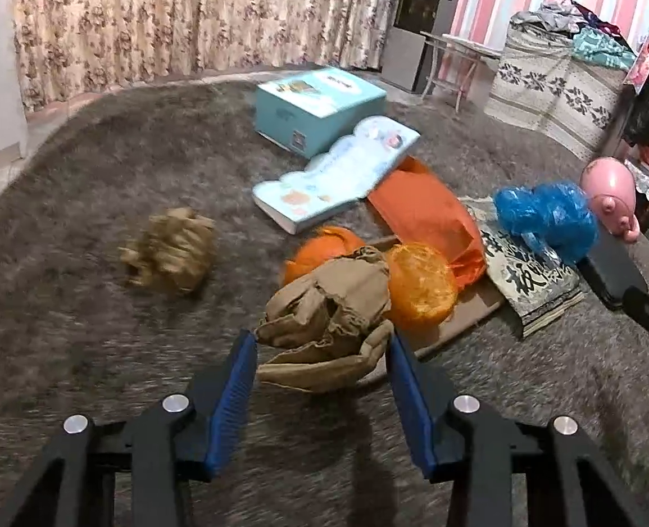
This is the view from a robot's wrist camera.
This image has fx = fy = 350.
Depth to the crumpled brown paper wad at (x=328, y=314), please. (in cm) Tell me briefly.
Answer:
Close to 11.3 centimeters.
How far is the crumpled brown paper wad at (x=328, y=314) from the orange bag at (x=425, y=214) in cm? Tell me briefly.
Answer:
Somewhere around 13.1 centimeters.
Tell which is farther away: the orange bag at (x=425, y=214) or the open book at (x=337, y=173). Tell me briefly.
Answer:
The open book.
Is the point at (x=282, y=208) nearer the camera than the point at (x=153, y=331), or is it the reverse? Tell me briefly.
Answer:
The point at (x=153, y=331), I think.
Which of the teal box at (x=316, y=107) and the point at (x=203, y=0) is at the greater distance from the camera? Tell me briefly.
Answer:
I'd go with the point at (x=203, y=0).
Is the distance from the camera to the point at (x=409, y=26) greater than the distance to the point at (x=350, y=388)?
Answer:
Yes
